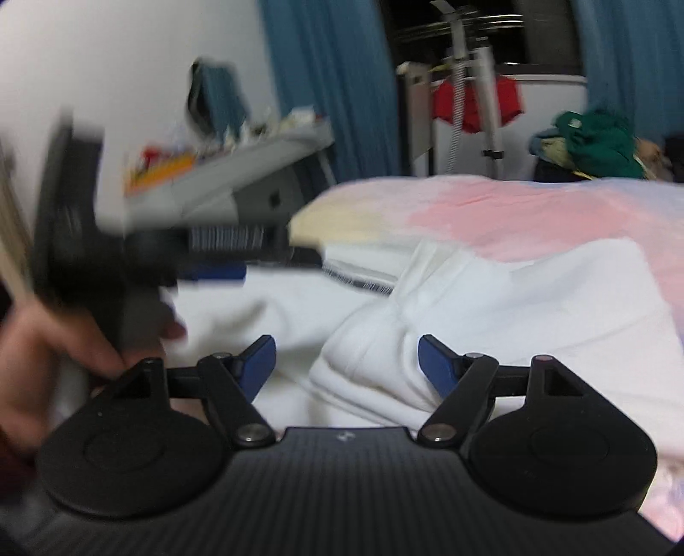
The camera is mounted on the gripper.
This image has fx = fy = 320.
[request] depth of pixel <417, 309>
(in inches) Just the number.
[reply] 10.7
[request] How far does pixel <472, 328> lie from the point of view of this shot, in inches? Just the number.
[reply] 9.6
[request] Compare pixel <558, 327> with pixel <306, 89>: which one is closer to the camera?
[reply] pixel <558, 327>
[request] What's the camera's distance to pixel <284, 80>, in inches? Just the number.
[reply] 73.6
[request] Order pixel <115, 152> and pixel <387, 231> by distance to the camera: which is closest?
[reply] pixel <387, 231>
